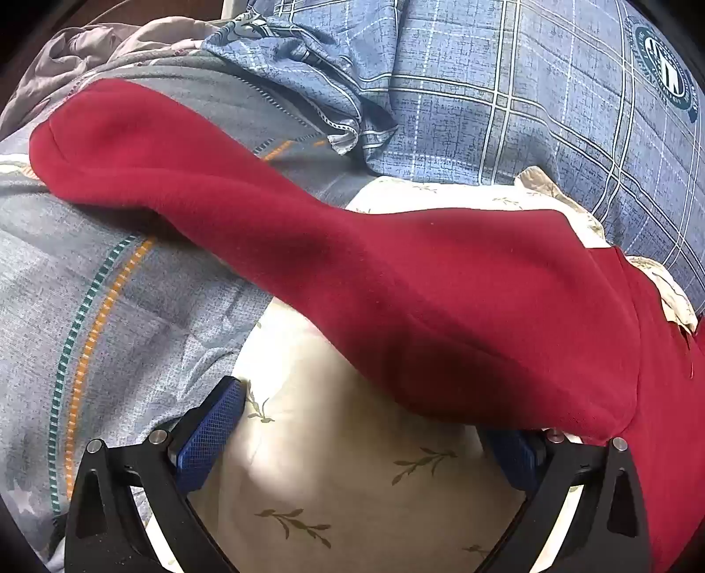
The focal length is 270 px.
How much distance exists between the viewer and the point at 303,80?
0.602ft

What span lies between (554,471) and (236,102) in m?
0.28

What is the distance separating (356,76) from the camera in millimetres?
200

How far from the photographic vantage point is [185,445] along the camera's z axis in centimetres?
6.2

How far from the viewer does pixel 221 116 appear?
155 millimetres

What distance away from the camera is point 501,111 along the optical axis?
19.6cm

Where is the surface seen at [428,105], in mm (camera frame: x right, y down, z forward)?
(76, -198, 219)

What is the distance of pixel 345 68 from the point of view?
19.0cm

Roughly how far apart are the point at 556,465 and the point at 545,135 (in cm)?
29.7

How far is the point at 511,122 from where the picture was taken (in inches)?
7.85

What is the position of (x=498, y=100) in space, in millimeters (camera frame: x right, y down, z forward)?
(144, -199, 189)

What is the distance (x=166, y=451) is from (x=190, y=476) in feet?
0.04

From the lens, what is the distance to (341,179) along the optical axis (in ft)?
0.87

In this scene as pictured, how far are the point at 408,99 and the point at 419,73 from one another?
1.30 inches

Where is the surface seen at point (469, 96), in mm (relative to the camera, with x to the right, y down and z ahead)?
(115, -201, 197)

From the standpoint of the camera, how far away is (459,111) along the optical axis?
8.34 inches
